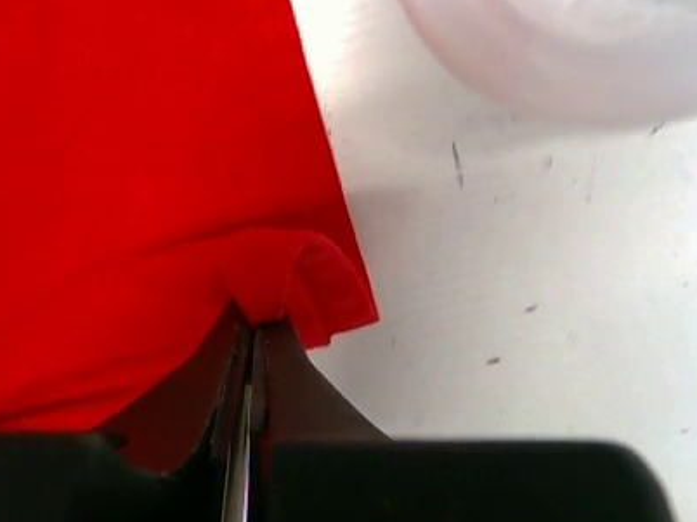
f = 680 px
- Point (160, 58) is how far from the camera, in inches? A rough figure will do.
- about 8in
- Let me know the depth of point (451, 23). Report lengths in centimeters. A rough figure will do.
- about 21cm
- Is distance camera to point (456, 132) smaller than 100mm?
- no
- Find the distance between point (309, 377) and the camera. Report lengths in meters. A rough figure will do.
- about 0.10m
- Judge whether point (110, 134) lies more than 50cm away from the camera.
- no
